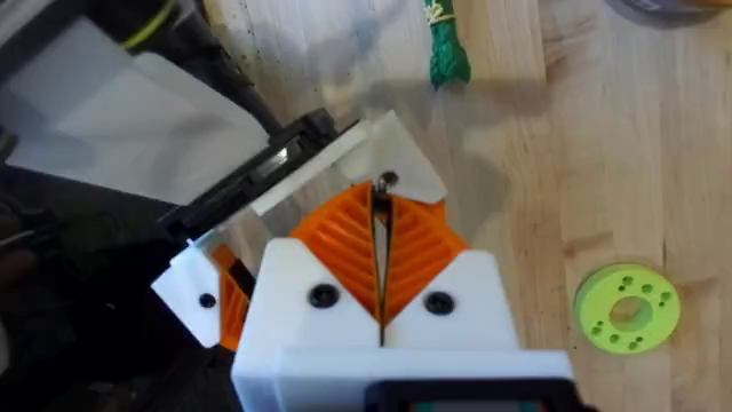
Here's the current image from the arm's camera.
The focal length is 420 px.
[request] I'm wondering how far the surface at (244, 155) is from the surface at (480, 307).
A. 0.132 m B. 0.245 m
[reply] A. 0.132 m
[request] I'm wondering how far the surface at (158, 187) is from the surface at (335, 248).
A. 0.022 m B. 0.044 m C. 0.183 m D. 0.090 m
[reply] D. 0.090 m
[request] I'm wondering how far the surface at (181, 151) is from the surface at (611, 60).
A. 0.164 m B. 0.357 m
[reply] B. 0.357 m
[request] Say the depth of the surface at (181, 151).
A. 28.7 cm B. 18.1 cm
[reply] B. 18.1 cm
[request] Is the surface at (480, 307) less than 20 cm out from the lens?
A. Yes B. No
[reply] A. Yes
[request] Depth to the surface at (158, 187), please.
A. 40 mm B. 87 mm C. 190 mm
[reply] C. 190 mm
